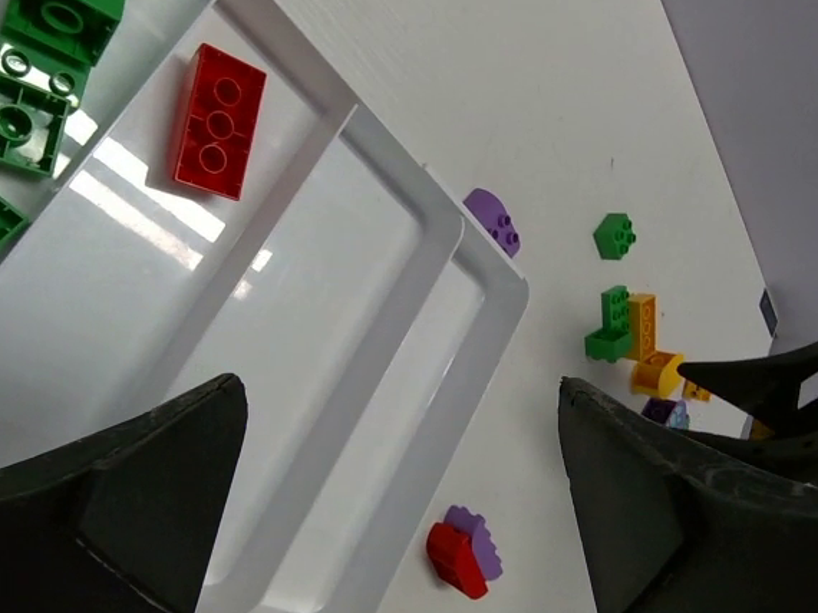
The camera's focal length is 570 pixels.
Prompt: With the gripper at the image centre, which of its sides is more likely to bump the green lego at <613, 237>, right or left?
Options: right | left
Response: right

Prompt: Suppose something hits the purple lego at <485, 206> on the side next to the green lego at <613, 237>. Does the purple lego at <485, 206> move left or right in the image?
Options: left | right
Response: left

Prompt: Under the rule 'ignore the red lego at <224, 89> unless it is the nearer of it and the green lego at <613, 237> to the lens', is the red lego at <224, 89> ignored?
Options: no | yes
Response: no

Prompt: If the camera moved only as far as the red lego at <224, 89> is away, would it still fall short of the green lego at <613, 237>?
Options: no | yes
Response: yes

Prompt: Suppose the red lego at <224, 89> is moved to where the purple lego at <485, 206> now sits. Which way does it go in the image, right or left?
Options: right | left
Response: right

